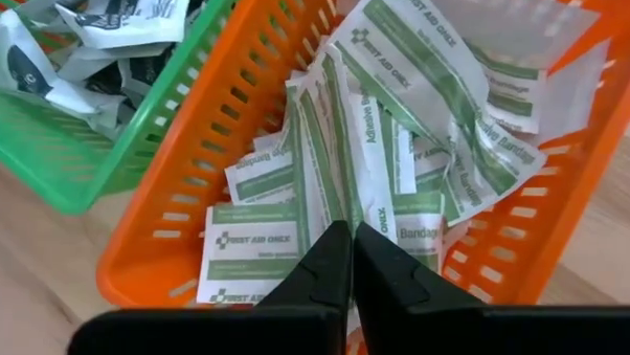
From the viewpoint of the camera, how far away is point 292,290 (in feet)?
0.207

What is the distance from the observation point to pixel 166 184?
110 mm

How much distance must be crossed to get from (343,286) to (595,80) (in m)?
0.095

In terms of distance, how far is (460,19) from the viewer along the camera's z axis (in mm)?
116

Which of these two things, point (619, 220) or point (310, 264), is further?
point (619, 220)

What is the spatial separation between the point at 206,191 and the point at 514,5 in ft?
0.400

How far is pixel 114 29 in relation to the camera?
4.85 inches

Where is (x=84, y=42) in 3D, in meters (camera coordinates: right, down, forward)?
(-0.095, -0.055, 0.138)

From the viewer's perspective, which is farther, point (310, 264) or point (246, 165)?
point (246, 165)

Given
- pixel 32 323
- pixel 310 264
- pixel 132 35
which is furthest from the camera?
pixel 32 323

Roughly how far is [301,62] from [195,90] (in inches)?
2.02

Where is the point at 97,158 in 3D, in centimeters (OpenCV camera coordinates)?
(-9.0, -0.8, 14.1)

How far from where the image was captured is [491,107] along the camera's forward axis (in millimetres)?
119

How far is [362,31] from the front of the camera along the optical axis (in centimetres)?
11.7

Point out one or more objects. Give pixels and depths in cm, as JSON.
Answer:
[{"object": "green-and-white strip packet", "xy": [319, 143], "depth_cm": 11.9}, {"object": "orange basket", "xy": [178, 227], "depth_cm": 12.2}]

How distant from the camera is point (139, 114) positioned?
110 millimetres

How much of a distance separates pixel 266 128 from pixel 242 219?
0.040 metres

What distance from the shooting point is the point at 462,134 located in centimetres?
11.2
